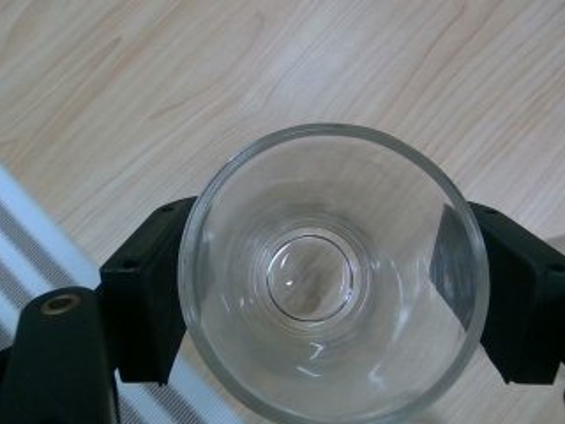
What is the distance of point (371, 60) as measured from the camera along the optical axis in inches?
9.39

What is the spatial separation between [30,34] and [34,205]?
0.12 metres

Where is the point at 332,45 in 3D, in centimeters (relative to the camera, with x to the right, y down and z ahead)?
(3.2, -10.6, 24.2)

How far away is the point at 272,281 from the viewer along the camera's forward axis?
18.5 cm

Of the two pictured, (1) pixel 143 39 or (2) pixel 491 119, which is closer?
(2) pixel 491 119

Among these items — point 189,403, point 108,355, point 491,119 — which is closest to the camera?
point 108,355

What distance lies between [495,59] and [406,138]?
77mm

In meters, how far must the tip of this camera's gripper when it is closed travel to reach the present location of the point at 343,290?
0.07

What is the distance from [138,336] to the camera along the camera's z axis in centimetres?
7.5

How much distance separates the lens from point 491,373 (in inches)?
7.87

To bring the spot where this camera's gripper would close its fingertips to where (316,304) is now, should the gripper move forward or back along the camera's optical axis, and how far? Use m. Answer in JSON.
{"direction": "forward", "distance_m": 0.070}

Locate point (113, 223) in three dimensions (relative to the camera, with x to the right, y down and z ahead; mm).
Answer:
(-100, 7, 228)

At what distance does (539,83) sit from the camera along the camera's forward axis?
229 millimetres

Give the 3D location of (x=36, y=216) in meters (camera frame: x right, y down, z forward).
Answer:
(-0.148, 0.003, 0.231)

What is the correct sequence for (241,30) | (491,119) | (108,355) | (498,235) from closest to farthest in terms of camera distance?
1. (108,355)
2. (498,235)
3. (491,119)
4. (241,30)

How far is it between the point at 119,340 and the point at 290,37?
0.22m

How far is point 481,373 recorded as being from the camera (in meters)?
0.20

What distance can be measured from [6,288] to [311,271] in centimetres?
18.0

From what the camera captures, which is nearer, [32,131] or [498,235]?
[498,235]

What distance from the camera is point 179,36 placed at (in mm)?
250

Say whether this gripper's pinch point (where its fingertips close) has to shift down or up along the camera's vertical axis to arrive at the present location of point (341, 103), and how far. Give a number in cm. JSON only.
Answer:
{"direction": "up", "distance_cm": 7.4}

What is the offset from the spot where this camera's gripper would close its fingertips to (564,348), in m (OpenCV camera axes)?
(0.044, 0.019, -0.040)

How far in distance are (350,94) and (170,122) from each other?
11.3 cm

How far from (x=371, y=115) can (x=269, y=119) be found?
6.2cm

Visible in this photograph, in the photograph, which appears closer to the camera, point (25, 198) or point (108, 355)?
point (108, 355)

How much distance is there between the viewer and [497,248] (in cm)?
8.1

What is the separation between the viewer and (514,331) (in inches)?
2.99
